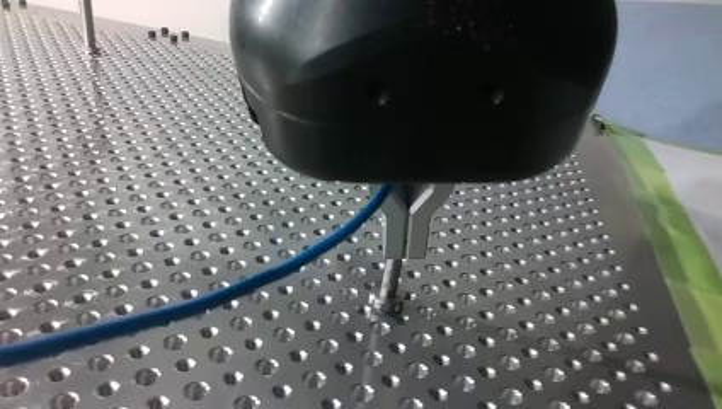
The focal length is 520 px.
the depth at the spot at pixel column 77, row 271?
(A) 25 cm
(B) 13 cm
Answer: A
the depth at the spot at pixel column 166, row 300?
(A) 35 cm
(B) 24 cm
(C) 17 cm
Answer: B
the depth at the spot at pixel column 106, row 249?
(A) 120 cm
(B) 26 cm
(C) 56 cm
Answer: B
